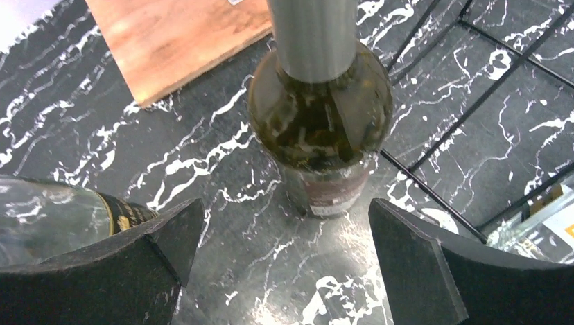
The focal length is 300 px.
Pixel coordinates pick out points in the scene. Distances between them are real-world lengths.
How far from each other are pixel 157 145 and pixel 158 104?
2.22 inches

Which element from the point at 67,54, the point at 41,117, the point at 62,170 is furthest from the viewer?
the point at 67,54

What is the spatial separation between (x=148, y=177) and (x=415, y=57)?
348 mm

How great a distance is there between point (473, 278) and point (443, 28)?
384 mm

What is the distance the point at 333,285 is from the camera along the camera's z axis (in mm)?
291

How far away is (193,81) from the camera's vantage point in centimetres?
38.8

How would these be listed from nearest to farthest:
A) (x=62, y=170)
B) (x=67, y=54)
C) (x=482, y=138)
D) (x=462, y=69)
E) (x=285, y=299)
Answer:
1. (x=285, y=299)
2. (x=482, y=138)
3. (x=462, y=69)
4. (x=62, y=170)
5. (x=67, y=54)

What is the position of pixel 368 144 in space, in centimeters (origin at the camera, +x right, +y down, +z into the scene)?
(3.7, -0.8, 13.7)

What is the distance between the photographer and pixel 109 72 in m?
0.411

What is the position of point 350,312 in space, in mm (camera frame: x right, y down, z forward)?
(60, 143, 281)

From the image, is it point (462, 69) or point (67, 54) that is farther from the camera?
point (67, 54)

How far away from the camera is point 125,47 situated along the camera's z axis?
40.4 centimetres

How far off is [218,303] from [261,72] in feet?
0.817

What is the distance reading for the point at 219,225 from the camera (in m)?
0.325

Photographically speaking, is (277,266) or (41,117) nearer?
(277,266)

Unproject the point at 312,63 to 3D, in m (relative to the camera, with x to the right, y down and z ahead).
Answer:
(0.009, -0.033, 0.102)

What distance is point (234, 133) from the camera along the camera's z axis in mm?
357

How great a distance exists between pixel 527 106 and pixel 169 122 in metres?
0.411

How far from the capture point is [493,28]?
355 mm

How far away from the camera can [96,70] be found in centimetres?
41.5

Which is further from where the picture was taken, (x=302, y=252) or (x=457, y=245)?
(x=302, y=252)

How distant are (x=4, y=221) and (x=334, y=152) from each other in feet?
0.591

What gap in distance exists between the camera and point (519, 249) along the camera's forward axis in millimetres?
265
